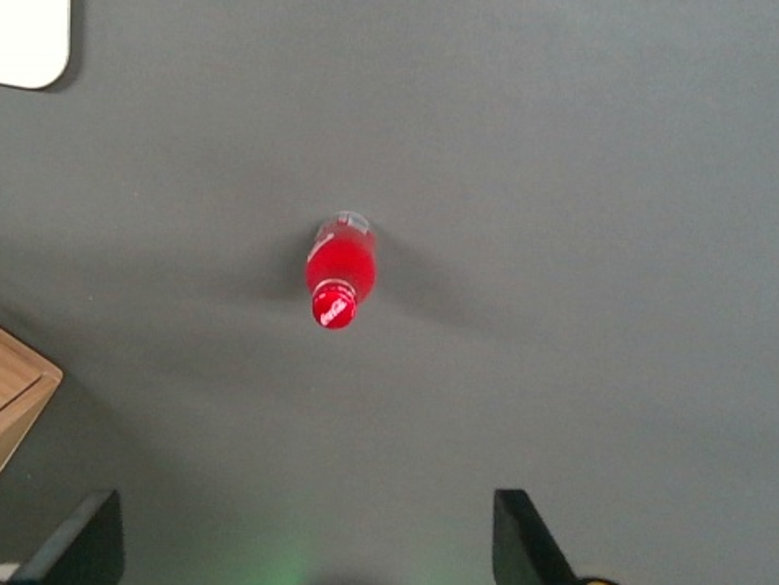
- To pick up the cap, how wide is it across, in mm?
- 26 mm
- Straight-line distance, the cap at 334,302 to the small red coke bottle at 341,261, in mm?
- 51 mm
